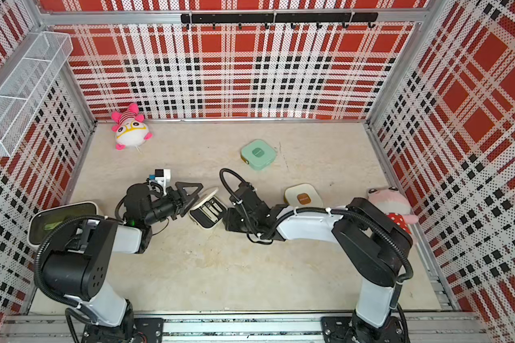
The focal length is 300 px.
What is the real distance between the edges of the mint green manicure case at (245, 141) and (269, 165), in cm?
12.9
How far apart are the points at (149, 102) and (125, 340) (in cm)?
83.9
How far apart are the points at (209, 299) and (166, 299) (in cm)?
11.9
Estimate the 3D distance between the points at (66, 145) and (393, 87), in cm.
123.2
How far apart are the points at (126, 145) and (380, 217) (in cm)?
87.5
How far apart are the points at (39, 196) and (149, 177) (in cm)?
37.4
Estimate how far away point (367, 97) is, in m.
1.184
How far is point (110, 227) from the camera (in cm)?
51.2
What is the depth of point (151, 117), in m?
1.287
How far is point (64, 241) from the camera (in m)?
0.497
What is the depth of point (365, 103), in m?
1.211
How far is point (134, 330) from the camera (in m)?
0.746
